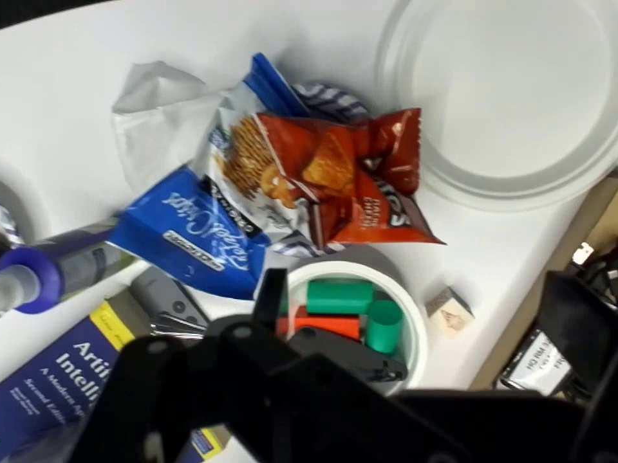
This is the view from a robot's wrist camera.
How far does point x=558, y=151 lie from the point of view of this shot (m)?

0.407

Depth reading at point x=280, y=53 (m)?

0.431

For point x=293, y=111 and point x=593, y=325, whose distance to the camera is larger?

point x=293, y=111

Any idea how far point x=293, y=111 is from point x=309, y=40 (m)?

0.083

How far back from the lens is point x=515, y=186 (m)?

0.410

